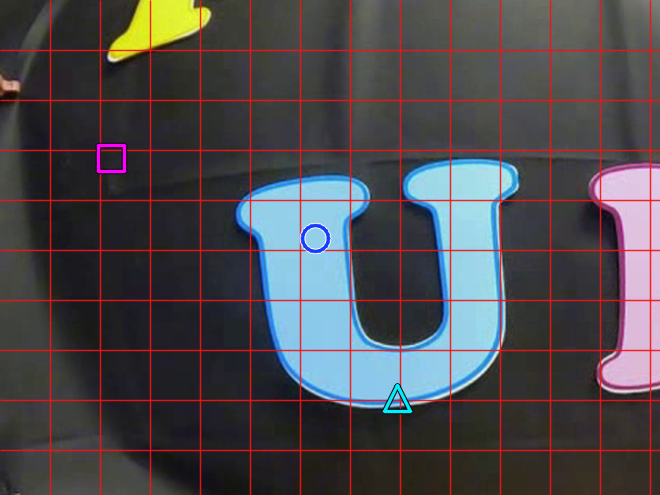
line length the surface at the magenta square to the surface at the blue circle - 331 millimeters
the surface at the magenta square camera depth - 633 millimeters
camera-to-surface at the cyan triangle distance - 516 millimeters
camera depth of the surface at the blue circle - 547 millimeters
